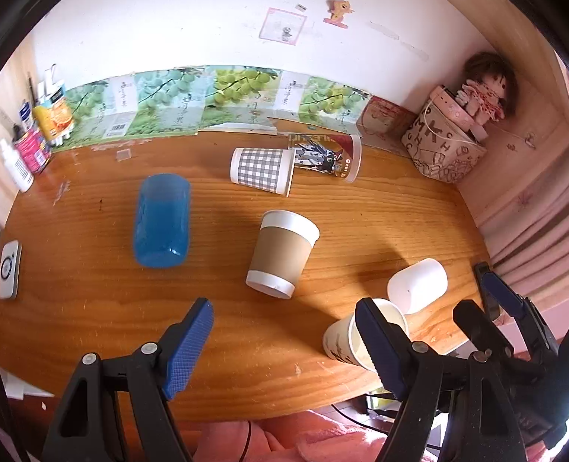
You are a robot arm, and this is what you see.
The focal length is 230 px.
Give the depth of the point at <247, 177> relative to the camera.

30.2 centimeters.

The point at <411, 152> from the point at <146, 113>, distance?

64.7 centimeters.

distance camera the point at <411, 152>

52.3 centimeters.

